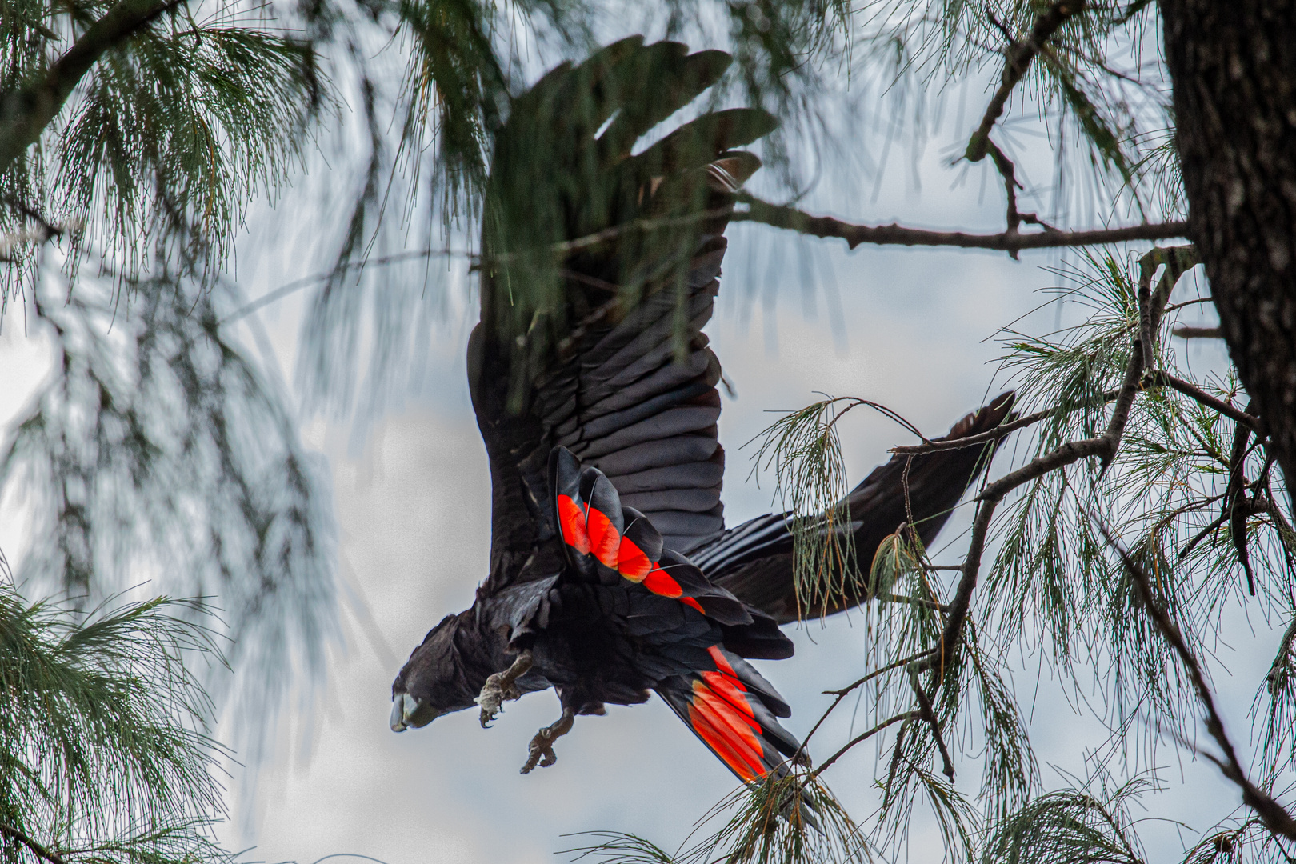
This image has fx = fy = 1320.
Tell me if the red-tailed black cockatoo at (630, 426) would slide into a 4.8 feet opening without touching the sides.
Yes
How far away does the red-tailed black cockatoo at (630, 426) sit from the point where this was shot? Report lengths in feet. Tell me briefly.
4.2 feet, roughly.
